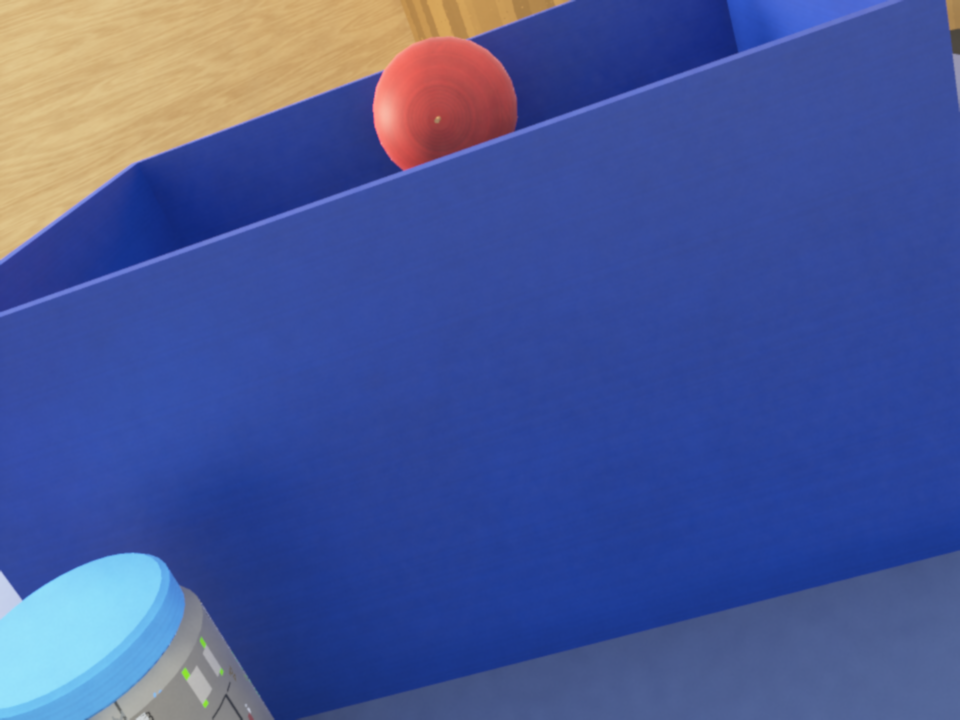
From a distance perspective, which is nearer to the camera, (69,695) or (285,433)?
(69,695)

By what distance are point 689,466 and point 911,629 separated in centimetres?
10.3

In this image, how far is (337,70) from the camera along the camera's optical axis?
14.778 ft

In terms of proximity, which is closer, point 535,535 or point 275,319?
point 275,319

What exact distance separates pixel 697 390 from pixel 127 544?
0.238 meters

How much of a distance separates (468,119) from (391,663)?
28.1 centimetres

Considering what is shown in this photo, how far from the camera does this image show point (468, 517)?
0.374 metres

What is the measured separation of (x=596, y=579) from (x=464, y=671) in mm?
76

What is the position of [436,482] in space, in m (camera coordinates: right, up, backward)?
(-0.017, -0.048, -0.366)

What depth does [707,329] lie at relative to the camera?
0.335m

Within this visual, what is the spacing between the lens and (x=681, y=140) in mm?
305

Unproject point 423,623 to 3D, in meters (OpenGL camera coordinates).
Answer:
(-0.024, -0.113, -0.399)

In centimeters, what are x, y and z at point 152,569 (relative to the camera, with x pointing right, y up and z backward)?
(-11.3, -7.3, -32.0)

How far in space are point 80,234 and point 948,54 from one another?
1.420ft

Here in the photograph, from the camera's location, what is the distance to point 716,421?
13.87 inches

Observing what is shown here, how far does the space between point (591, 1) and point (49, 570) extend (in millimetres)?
429

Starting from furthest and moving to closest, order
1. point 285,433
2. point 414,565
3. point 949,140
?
point 414,565
point 285,433
point 949,140

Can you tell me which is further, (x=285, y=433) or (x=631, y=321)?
(x=285, y=433)

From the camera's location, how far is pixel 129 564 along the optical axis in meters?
0.329

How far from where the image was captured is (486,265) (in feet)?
1.067

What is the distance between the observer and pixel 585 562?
383mm

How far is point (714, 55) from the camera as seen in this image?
57.3 cm

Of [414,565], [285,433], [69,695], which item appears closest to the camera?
[69,695]
